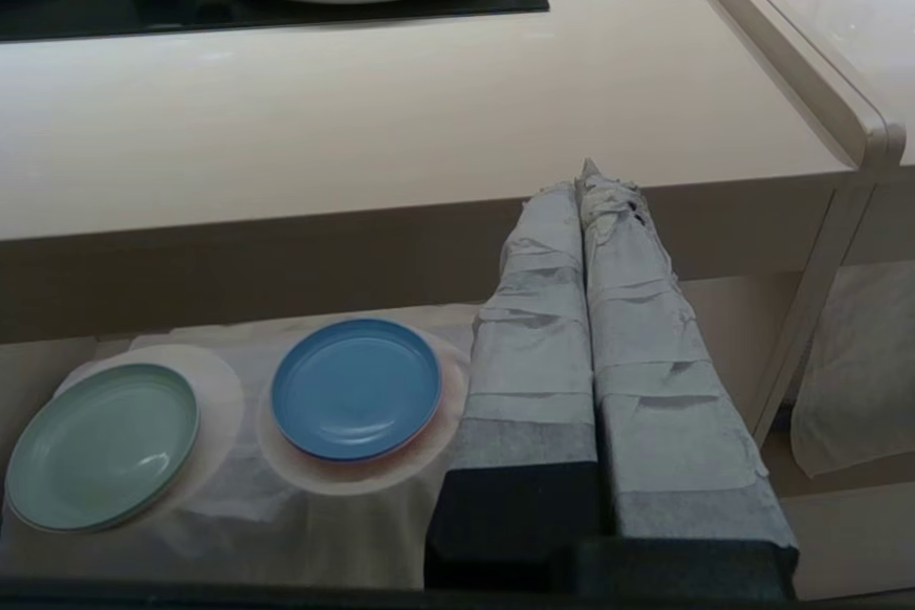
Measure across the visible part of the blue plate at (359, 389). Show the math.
Physical size ≈ 19.1 cm
Edge pixels: (271, 389), (440, 389)
Size in the image = 440 − 271 = 169 px
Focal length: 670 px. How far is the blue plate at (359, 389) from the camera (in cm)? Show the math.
Depth = focal length × physical size ÷ size in the image = 670 × 19.1 ÷ 169 = 75.7 cm
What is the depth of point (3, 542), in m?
0.681
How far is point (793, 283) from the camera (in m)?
0.518
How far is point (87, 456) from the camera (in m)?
0.717
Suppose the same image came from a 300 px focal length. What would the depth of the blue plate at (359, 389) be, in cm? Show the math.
Depth = focal length × physical size ÷ size in the image = 300 × 19.1 ÷ 169 = 33.9 cm
